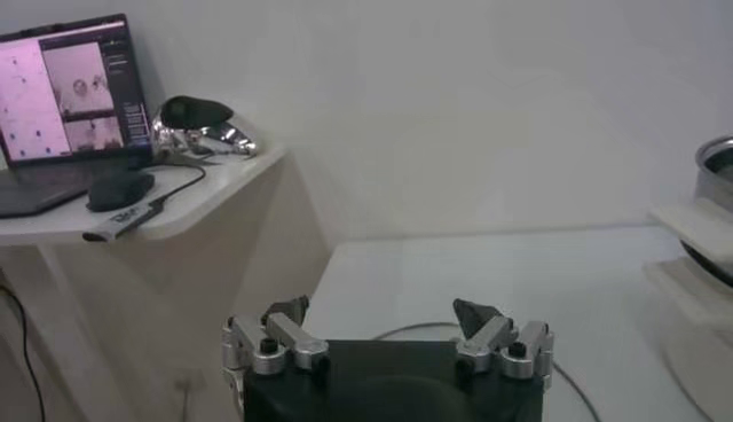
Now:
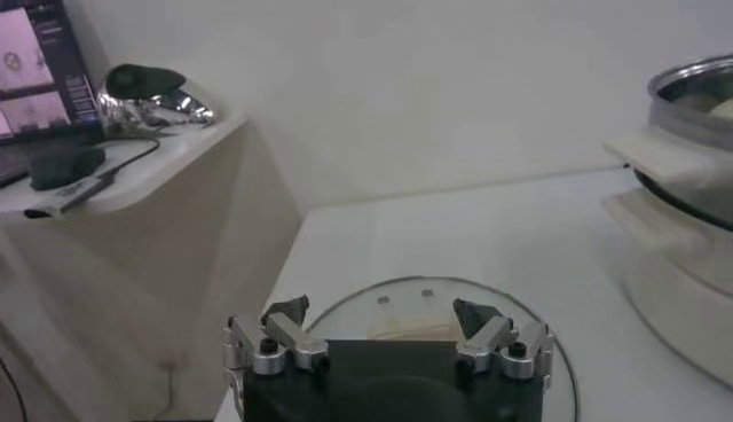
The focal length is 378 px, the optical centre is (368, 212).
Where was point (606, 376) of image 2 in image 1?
out of view
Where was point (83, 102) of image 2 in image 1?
[137, 128]
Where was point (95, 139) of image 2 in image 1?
[145, 163]
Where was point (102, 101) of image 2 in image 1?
[155, 128]
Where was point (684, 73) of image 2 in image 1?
[730, 144]
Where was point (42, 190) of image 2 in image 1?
[97, 212]
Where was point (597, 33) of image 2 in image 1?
[637, 91]
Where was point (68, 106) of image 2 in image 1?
[123, 130]
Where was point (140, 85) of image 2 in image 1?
[191, 116]
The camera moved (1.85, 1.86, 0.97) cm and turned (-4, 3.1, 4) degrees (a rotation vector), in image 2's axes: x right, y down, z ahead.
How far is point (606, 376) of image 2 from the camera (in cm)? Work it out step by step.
Same point in image 1: out of view, so can't triangulate
Estimated depth ~ 33.8 cm
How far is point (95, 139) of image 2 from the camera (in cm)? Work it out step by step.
Same point in image 1: (145, 163)
Lens distortion: small
Without the rotation = (145, 163) rotated by (4, -3.1, -4) degrees = (110, 151)
Shift in x = 110 - 95 = 15 px
Pixels from centre = 110 - 368 = -258 px
Depth = (focal length * move right - pixels from centre * move ahead) / shift = (378 * 1.85 - (-258) * 0.97) / 15 = (699.3 - (-250.26)) / 15 = 949.56 / 15 = 63.3 cm
